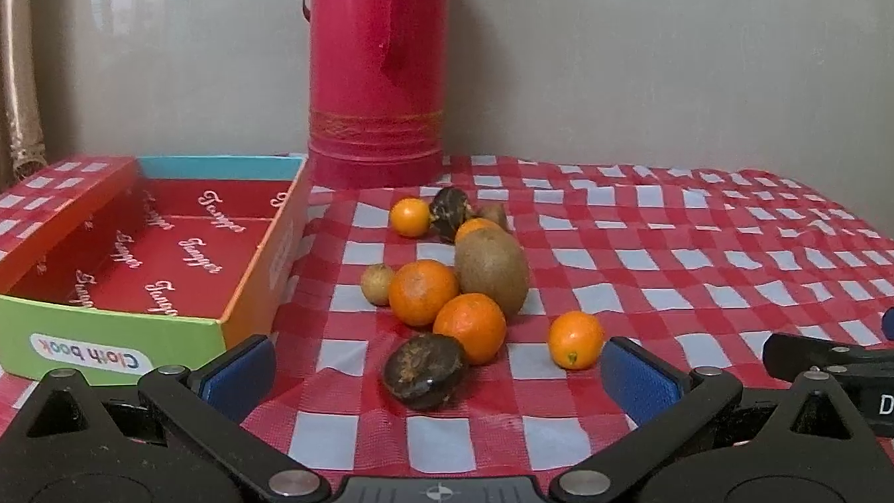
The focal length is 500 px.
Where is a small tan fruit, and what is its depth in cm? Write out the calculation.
Pixel: (375, 279)
Edges: (372, 303), (380, 264)
Span in the image = √((380 - 372)² + (303 - 264)²) = 40 px
Real span ≈ 2.6 cm
Depth = focal length × real span / span in the image = 500 × 2.6 / 40 = 32.5 cm
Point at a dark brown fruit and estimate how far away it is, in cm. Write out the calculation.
Pixel: (423, 375)
Edges: (405, 405), (443, 335)
Span in the image = √((443 - 405)² + (405 - 335)²) = 80 px
Real span ≈ 3.9 cm
Depth = focal length × real span / span in the image = 500 × 3.9 / 80 = 24.4 cm
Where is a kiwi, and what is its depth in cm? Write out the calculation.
Pixel: (490, 258)
Edges: (456, 244), (527, 289)
Span in the image = √((527 - 456)² + (289 - 244)²) = 84 px
Real span ≈ 5.0 cm
Depth = focal length × real span / span in the image = 500 × 5.0 / 84 = 29.8 cm
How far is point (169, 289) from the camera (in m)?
0.304
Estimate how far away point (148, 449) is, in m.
0.060
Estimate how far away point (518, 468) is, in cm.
19.9
